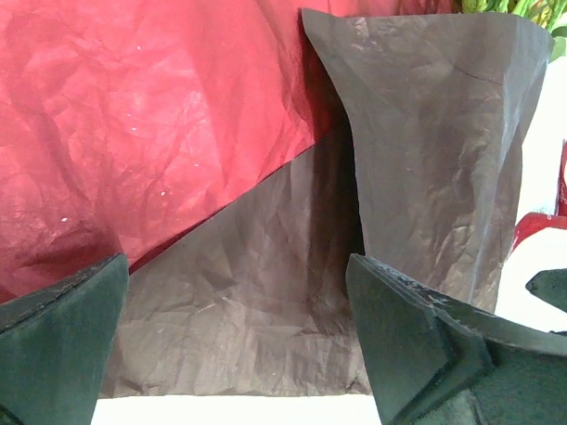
### Along the gripper's forward direction, how far do the fingertips have left to the wrapping paper at (70, 115)? (Unit: centimeters) A rough figure will do. Reply in plain English.
Along the gripper's pointing direction, the wrapping paper at (70, 115) lies ahead of the fingertips by 3 centimetres.

### Compared with the jaws, is the wrapping paper at (70, 115) on the left or the right? Reply in plain English.
For alignment with the wrapping paper at (70, 115), the direction of travel is left.

